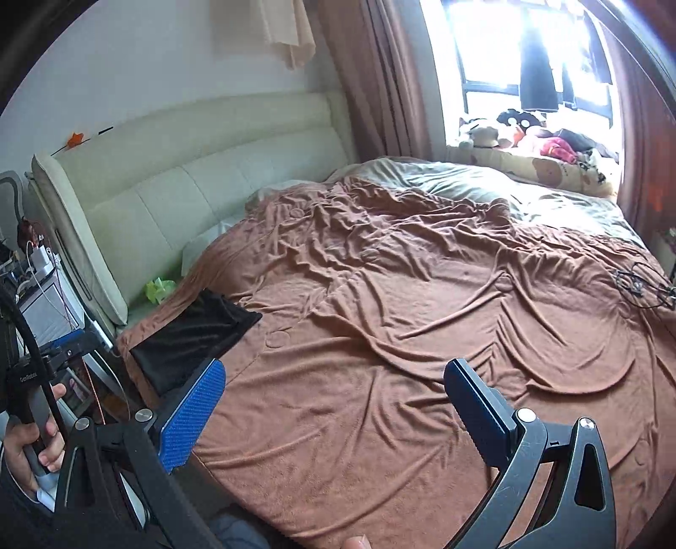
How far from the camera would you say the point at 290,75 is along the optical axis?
1300 mm

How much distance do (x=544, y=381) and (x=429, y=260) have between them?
0.443 metres

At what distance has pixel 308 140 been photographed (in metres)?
1.415

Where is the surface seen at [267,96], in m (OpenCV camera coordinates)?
(-0.375, -1.084, 1.156)

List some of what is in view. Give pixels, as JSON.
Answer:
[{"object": "bright window", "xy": [492, 52]}]

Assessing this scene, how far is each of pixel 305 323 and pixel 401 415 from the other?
30.8 centimetres

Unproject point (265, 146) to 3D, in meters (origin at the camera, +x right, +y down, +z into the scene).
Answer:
(-0.356, -0.738, 1.196)

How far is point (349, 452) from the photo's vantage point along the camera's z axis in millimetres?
331

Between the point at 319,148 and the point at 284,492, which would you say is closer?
the point at 284,492

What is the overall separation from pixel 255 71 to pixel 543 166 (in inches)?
68.24

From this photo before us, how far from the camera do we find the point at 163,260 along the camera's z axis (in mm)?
845

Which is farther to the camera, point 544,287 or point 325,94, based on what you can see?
point 325,94

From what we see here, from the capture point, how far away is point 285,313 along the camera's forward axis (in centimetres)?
63.8

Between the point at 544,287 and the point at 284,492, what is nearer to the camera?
the point at 284,492

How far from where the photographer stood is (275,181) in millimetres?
1240

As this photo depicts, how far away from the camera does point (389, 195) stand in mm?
972

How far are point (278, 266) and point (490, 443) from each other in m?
0.767

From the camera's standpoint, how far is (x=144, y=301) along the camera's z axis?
0.819 meters
